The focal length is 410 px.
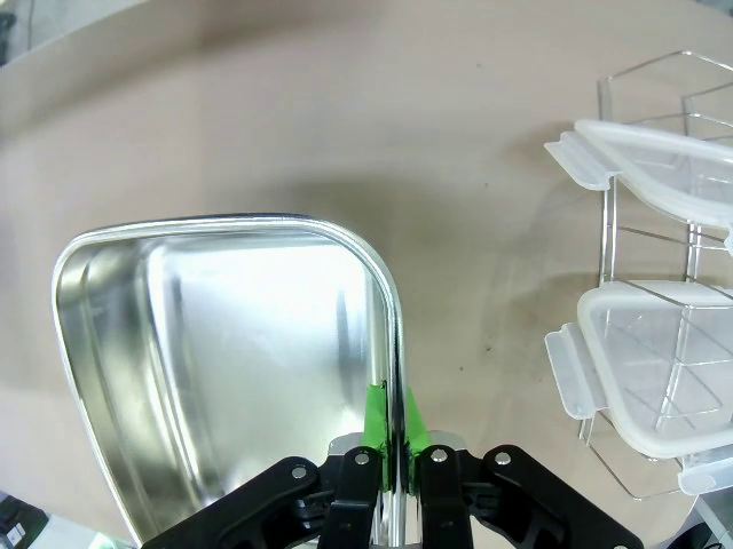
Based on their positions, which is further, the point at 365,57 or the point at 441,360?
the point at 441,360

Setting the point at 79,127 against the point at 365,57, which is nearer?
the point at 365,57

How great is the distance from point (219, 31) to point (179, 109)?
0.224 feet

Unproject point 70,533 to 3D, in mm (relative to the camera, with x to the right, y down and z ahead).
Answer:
(-567, 478, 542)

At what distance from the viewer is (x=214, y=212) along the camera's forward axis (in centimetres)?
29.6

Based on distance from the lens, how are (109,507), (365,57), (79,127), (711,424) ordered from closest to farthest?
1. (711,424)
2. (365,57)
3. (79,127)
4. (109,507)

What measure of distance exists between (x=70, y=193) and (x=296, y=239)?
22.9 cm

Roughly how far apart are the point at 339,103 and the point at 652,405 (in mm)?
368

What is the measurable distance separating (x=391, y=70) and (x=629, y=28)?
0.200 m

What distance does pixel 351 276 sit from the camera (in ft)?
0.887

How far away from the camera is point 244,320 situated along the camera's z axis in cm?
28.0

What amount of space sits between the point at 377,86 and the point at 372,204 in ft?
0.276

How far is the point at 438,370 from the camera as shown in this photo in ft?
1.021

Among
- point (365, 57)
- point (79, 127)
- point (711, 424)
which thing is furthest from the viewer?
point (79, 127)

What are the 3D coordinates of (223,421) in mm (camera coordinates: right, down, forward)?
(-114, 110, 306)

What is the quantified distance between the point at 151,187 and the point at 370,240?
18.0cm

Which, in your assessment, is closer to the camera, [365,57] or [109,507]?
[365,57]

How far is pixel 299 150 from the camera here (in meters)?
0.281

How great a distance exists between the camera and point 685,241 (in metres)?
0.270

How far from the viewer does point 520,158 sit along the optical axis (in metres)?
0.270

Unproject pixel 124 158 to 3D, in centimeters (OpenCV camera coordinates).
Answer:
(-19.9, -10.3, 29.1)

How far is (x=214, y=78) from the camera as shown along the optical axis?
27.2 centimetres

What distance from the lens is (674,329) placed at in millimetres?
286
